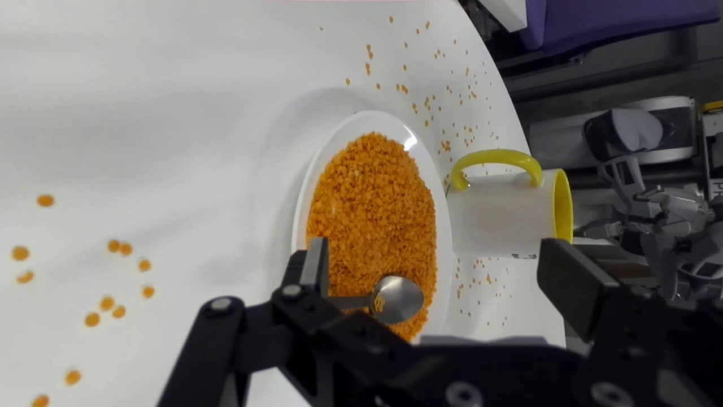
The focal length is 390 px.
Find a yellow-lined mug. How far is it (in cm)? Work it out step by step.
Location: (510, 208)
Endpoints: (507, 257), (513, 150)
Size in the image = sqrt((513 - 507)^2 + (257 - 150)^2) = 107 px
Real size ≈ 9.7 cm
Depth = focal length * real size / size in the image = 390 * 9.7 / 107 = 35.4 cm
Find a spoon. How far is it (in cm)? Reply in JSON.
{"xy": [397, 294], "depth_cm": 26.6}
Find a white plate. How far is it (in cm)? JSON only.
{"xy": [367, 122], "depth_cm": 25.2}
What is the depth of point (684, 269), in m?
1.080
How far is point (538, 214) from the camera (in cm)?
31.5
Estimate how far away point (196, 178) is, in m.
0.170
